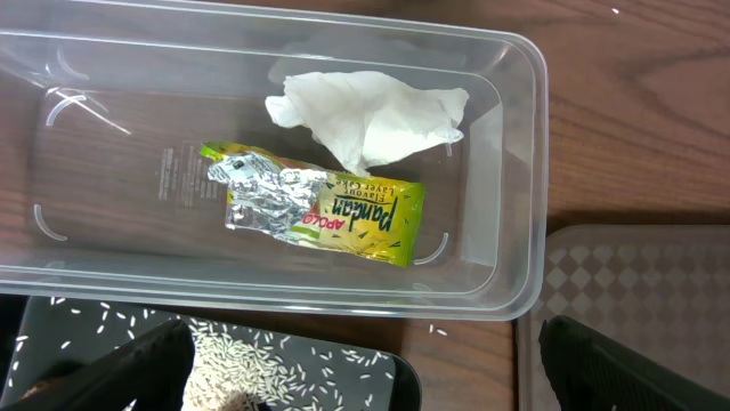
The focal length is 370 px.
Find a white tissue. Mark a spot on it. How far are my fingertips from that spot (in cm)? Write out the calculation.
Where the fingertips would meet: at (364, 337), depth: about 9.5 cm
White tissue: at (376, 120), depth: about 20.8 cm
Ahead = object depth - fingertip depth = 20.8 - 9.5 = 11.3 cm
Right of the fingertips: about 0.6 cm
Down from the fingertips: about -8.2 cm
Straight-line distance = sqrt(ahead^2 + right^2 + down^2) = sqrt(11.3^2 + 0.6^2 + (-8.2)^2) = 14.0 cm
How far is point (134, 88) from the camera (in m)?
0.26
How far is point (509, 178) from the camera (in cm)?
18.2
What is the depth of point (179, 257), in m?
0.25
